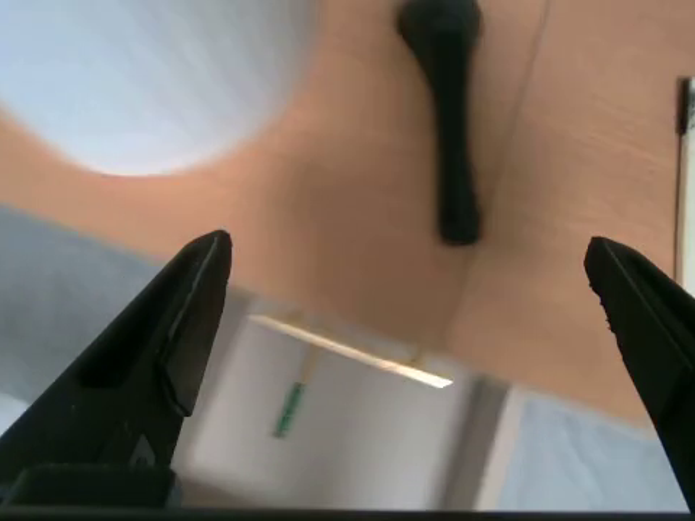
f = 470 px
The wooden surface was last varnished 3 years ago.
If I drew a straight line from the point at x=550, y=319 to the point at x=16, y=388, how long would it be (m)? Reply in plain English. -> I get 1.223 m.
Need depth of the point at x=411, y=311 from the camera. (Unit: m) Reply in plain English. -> Somewhere near 0.239 m.
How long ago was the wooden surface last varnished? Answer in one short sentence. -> The wooden surface was last varnished 3 years ago.
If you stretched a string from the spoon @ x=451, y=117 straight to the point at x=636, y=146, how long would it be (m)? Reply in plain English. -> Estimated: 0.110 m.
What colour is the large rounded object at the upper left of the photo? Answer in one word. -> White
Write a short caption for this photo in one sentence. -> A gripper's-eye view looks down on a wooden surface with a dark spoon-like utensil, above a panel with a shiny metal handle.
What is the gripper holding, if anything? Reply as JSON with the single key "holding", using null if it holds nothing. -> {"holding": null}
